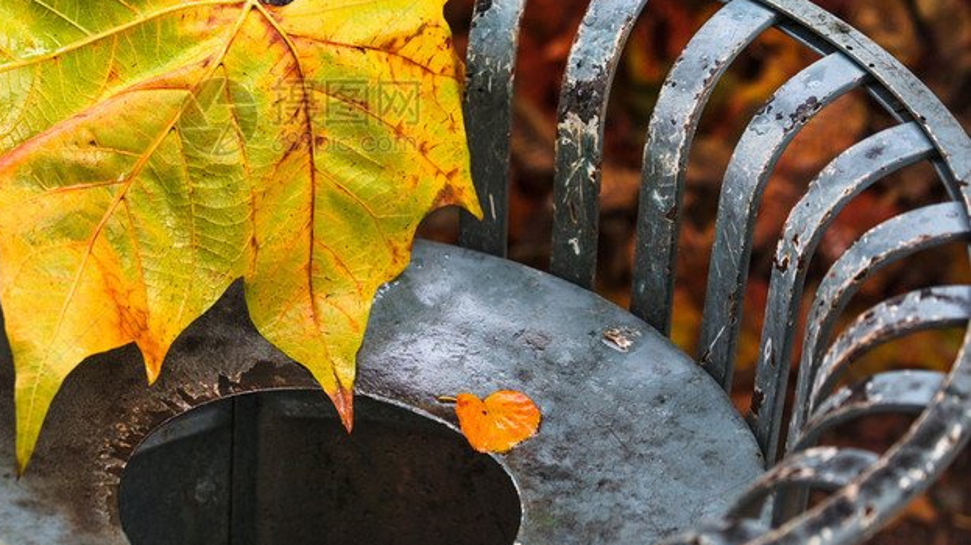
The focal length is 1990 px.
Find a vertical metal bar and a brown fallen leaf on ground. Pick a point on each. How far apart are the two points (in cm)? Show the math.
Vertical metal bar: at (678, 147), depth ≈ 70.3 cm
Brown fallen leaf on ground: at (497, 419), depth ≈ 65.3 cm
Offset across the image ≈ 11.2 cm
Depth offset = 70.3 - 65.3 = 5.0 cm
Total distance = √(offset across the image² + depth offset²) = √(11.2² + 5.0²) = 12.3 cm
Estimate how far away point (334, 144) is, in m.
0.637
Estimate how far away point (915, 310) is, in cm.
59.1
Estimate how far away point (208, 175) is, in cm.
63.0
